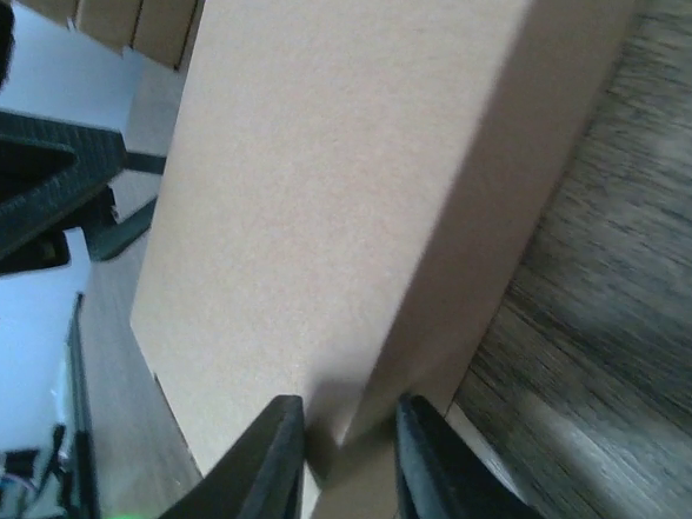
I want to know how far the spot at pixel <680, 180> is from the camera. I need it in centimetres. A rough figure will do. 8cm
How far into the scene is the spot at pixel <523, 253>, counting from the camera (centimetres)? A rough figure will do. 10cm
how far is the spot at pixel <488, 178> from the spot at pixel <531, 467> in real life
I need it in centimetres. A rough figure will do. 6cm
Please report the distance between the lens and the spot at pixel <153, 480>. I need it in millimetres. 262mm
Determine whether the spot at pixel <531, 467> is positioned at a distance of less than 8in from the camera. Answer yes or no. Yes
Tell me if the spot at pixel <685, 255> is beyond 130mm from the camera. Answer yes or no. No
